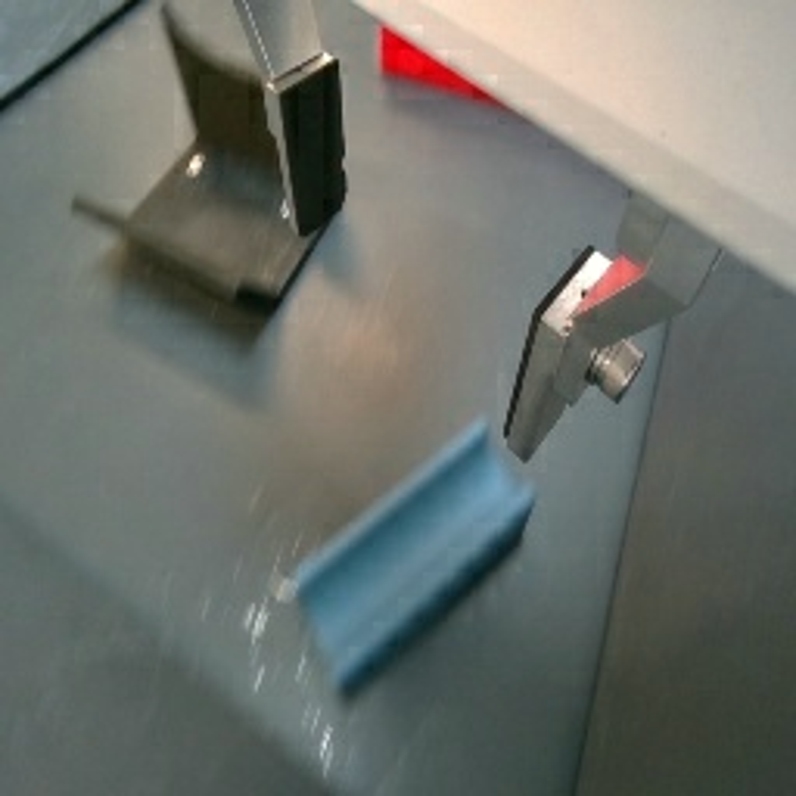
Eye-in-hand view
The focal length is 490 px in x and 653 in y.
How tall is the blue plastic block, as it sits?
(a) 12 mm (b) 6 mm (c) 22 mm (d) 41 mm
c
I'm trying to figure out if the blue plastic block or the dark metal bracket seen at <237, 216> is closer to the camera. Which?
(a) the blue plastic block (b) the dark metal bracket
a
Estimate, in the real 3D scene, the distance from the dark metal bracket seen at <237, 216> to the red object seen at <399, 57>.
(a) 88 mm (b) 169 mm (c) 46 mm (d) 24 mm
b
